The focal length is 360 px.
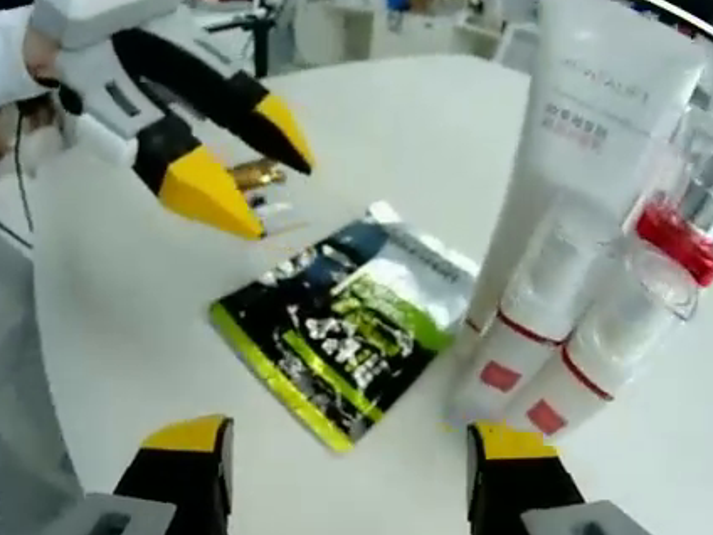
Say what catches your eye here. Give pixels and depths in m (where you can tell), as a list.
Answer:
- tube (580,160): 0.097 m
- green-black sachet (353,320): 0.208 m
- red-capped bottle (673,236)

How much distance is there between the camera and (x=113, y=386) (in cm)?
16.3

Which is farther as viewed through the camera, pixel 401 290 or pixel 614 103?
pixel 401 290

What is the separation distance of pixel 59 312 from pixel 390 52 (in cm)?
284.0

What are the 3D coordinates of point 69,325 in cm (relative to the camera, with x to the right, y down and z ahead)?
(-20.2, 4.3, 18.7)

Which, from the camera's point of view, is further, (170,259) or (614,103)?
(170,259)

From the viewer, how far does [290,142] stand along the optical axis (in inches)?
6.92

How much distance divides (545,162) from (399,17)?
2.81 metres

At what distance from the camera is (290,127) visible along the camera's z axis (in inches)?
6.98

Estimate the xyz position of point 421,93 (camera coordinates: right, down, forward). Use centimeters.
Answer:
(11.5, -30.5, 56.2)

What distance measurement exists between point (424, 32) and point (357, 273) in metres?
2.62

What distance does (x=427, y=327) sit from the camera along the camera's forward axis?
20.6 centimetres

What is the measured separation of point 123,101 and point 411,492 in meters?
0.22

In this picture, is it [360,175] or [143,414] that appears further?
[360,175]

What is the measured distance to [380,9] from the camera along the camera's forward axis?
2277 mm

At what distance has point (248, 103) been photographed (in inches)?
6.44

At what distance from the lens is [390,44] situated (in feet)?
7.75

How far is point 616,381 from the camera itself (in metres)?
0.09
